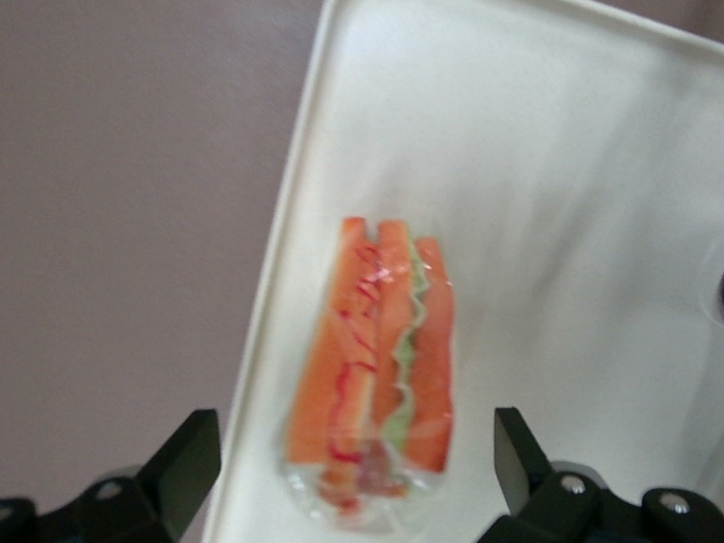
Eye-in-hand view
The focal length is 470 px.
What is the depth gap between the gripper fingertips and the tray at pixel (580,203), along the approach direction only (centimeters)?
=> 6.7 cm
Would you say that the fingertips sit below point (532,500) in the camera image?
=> no
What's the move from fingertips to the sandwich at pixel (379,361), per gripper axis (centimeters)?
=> right 0.6 cm, up 2.0 cm, back 0.5 cm
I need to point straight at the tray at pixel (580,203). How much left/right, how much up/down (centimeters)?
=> right 9.5 cm, up 6.8 cm
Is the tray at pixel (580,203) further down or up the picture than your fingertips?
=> up
